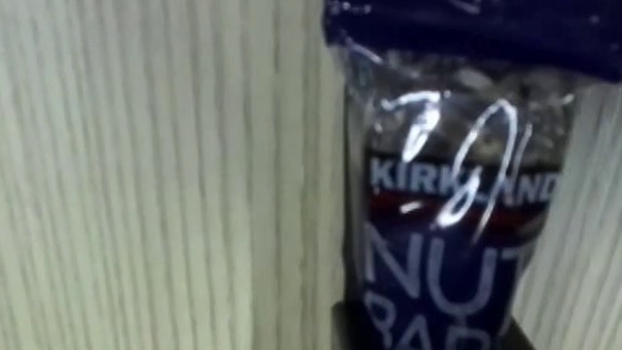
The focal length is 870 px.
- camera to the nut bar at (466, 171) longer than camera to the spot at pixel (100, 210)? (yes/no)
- no
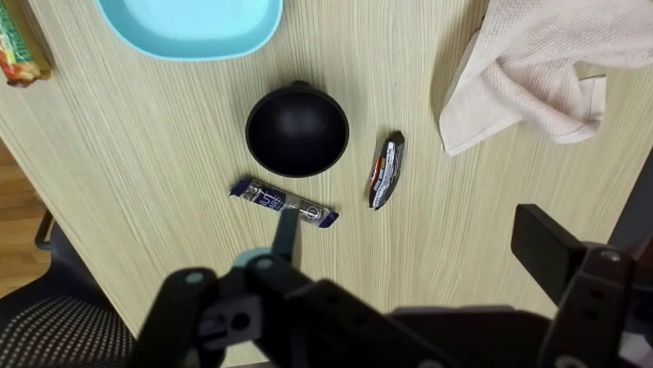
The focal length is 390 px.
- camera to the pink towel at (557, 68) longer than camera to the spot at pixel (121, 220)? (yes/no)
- no
